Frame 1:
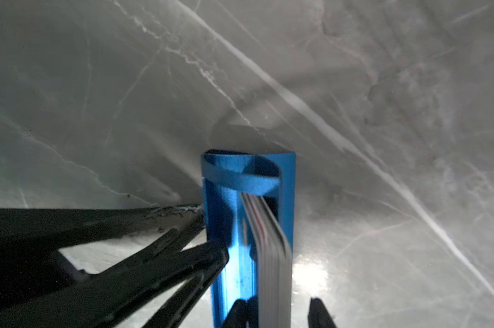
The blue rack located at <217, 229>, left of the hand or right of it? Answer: left
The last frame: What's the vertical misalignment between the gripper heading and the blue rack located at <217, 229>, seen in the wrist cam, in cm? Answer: up: 1.5
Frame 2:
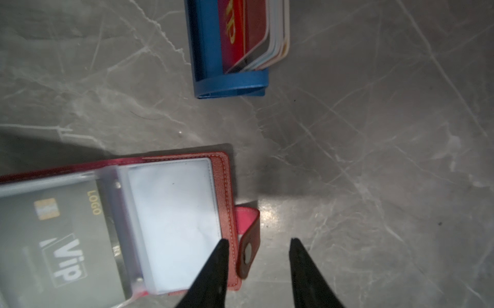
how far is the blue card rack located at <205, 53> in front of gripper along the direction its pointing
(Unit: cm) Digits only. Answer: 4.6
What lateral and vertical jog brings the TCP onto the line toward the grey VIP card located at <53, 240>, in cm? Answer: left: 11.5 / up: 0.0
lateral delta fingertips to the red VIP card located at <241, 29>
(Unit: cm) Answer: left: 0.5
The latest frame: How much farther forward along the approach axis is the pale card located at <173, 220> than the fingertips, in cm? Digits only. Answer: 2.8
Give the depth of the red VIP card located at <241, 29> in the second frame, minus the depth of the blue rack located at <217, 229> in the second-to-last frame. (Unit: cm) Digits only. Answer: -4.9
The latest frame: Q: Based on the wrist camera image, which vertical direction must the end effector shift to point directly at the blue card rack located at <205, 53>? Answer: up
